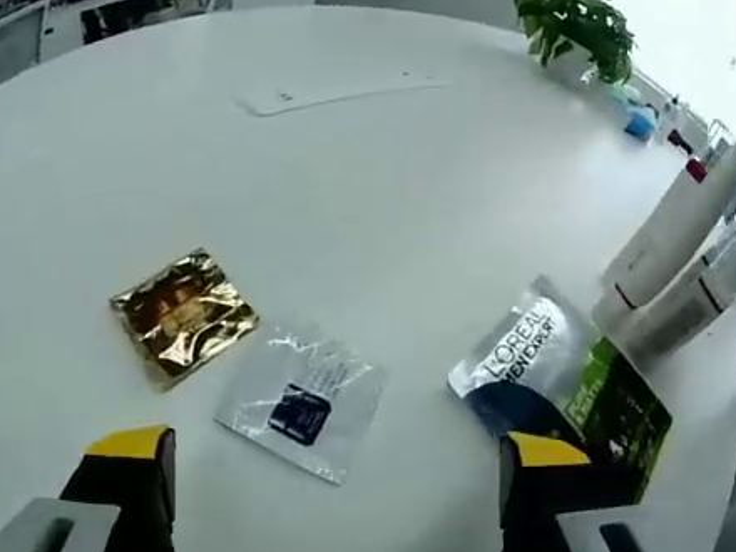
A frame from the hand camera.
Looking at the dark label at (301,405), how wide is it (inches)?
Around 0.9 inches, I'd say.
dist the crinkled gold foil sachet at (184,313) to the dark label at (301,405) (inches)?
Somewhere around 3.0 inches.
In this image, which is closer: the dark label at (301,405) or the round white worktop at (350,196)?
The closer one is the dark label.
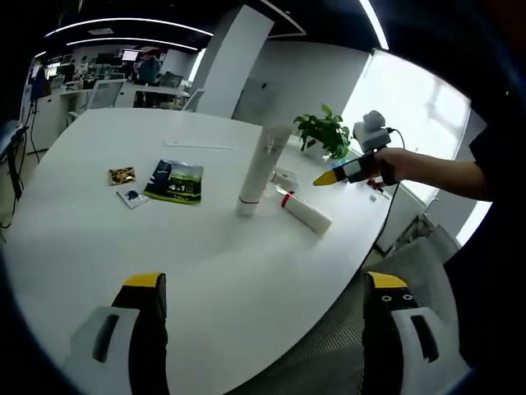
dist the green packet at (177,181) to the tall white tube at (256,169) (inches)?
Somewhere around 7.1 inches.
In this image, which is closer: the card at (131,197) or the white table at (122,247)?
The closer one is the white table.
